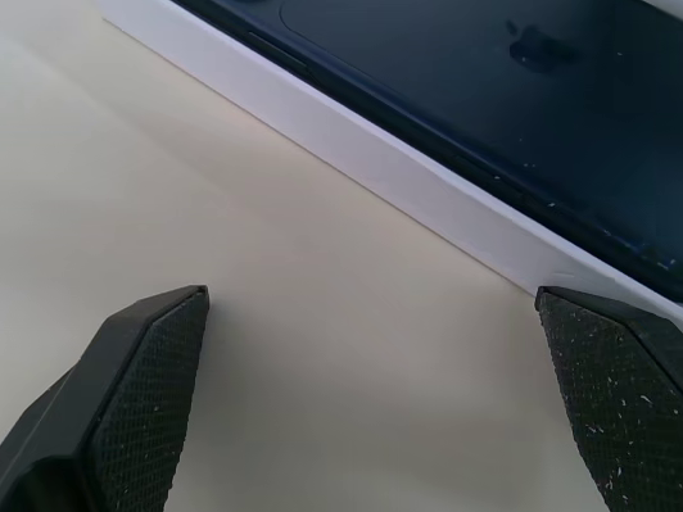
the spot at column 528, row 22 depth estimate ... 11.0 cm
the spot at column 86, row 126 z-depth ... 12.0 cm
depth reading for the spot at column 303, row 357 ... 9.9 cm
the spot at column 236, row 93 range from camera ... 11.9 cm
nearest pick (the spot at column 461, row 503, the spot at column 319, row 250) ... The spot at column 461, row 503
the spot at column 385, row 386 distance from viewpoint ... 9.8 cm
